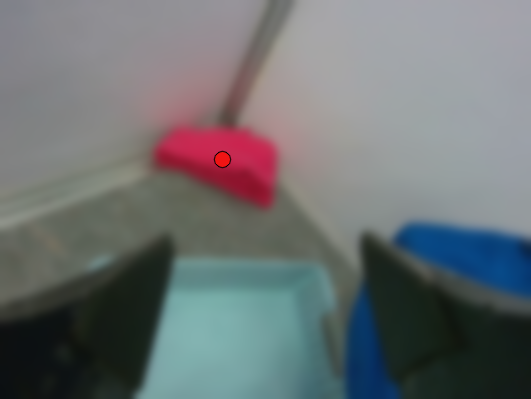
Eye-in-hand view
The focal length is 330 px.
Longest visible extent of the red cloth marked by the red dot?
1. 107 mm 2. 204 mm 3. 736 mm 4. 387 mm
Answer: 2.
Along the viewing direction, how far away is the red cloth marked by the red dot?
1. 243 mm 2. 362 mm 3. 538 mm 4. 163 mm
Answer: 3.
